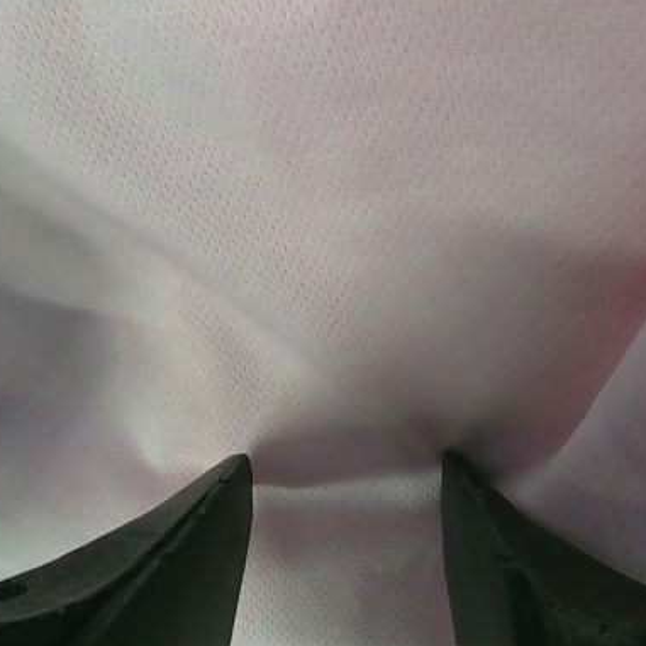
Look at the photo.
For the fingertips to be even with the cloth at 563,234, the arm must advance 1.0 centimeters.
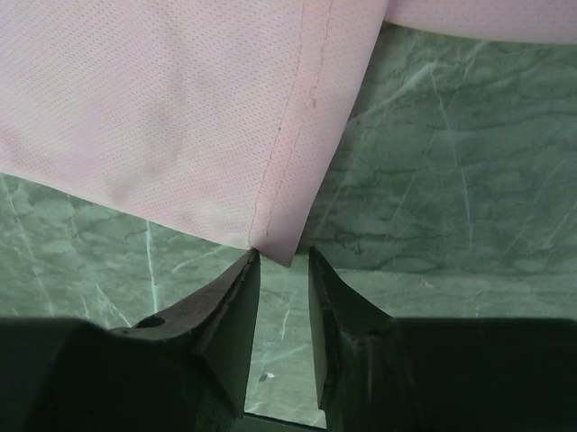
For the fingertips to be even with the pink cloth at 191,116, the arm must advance 2.1 centimeters.
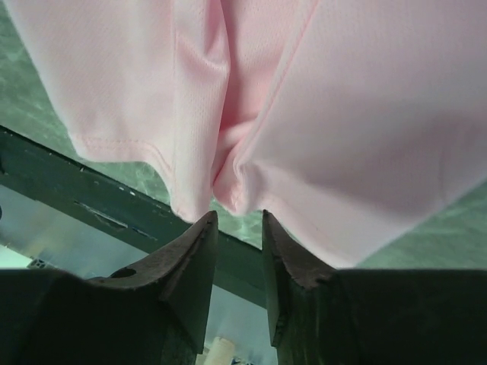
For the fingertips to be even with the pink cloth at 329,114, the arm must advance 2.5 centimeters.
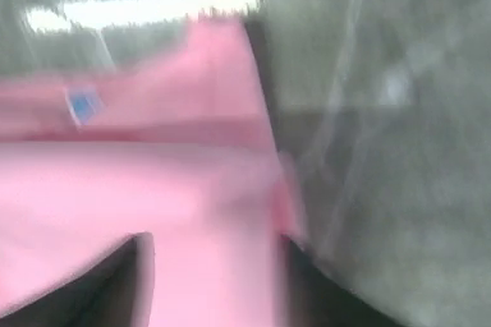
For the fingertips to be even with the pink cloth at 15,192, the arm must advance 8.7 centimeters.
